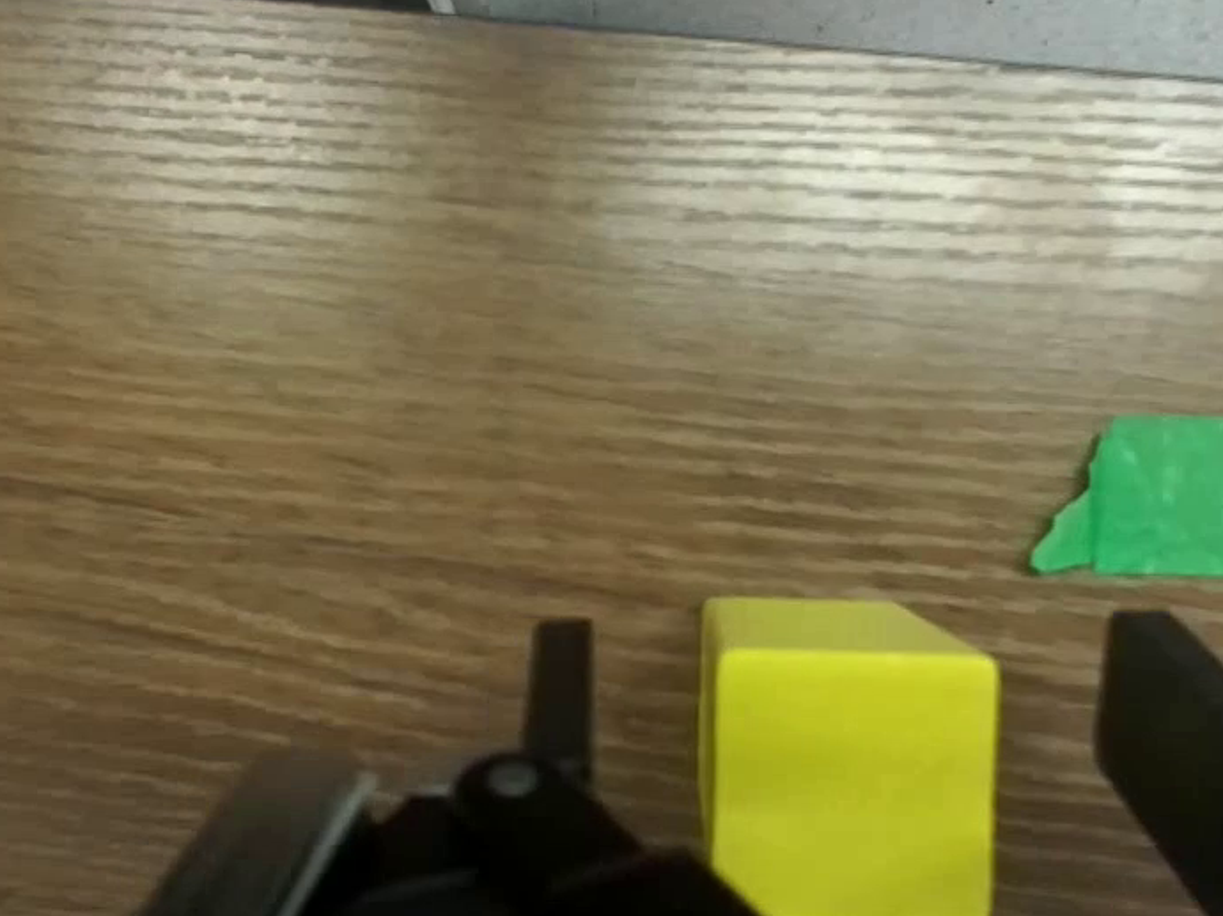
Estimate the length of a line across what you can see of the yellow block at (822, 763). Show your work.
Real size ≈ 3.5 cm
Edge pixels: (697, 759), (997, 769)
Size in the image = √((997 - 697)² + (769 - 759)²) = 300 px
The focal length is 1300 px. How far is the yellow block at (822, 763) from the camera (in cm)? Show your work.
Depth = focal length · real size / size in the image = 1300 · 3.5 / 300 = 15.2 cm
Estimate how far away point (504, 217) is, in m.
0.20
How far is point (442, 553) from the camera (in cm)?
20.7
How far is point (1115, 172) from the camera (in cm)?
19.7
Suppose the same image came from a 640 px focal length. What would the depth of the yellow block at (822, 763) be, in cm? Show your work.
Depth = focal length · real size / size in the image = 640 · 3.5 / 300 = 7.5 cm
